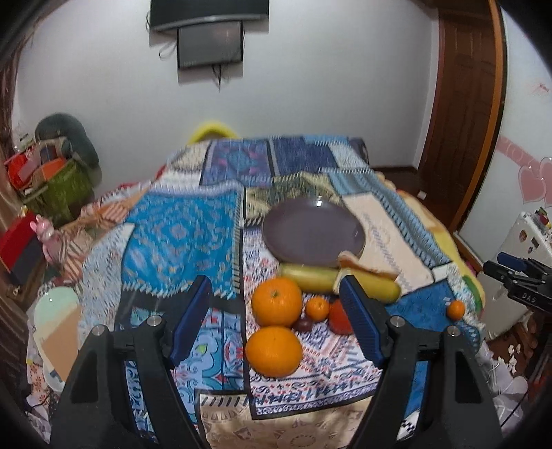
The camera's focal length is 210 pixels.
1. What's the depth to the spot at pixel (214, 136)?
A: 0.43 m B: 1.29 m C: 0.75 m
B
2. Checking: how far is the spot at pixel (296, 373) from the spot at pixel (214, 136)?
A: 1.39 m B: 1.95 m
A
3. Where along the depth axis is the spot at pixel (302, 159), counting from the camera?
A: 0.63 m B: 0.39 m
A
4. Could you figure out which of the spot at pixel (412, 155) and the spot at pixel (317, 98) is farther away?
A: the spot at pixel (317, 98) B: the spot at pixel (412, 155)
B
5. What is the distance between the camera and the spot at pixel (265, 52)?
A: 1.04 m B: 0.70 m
A
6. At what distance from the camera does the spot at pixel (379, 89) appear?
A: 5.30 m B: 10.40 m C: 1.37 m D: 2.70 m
C
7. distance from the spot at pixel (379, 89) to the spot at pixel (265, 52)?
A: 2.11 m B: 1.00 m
B
